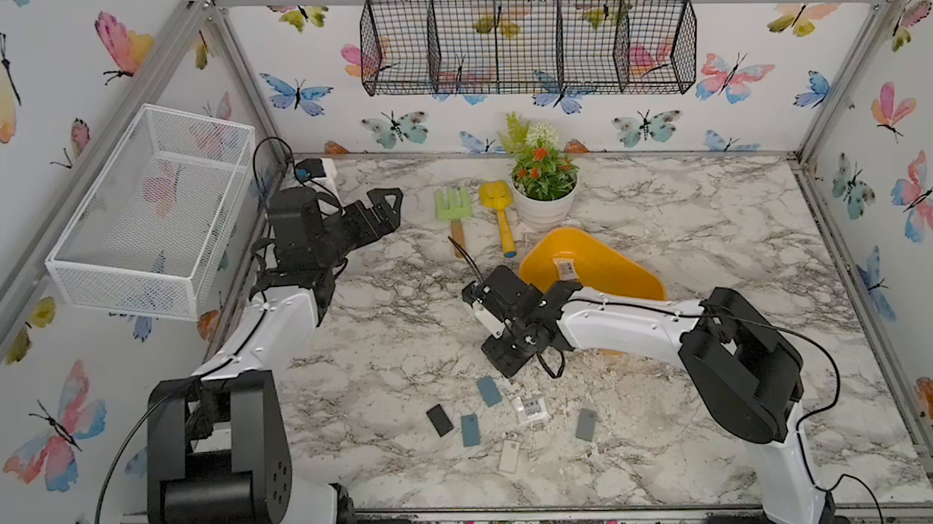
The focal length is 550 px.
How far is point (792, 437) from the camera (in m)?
0.56
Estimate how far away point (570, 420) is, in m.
0.87
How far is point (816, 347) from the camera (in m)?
0.49
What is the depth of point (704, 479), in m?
0.82
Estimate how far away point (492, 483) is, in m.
0.82
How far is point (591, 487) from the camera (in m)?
0.81
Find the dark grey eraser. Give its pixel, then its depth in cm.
(439, 419), 86.8 cm
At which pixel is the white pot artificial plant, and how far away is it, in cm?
(543, 178), 98.6 cm
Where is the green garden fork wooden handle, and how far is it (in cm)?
(450, 208), 113.7 cm
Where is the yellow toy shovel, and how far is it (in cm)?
(497, 195), 113.6 cm
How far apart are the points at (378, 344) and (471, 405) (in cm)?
19.9
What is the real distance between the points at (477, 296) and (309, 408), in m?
0.36
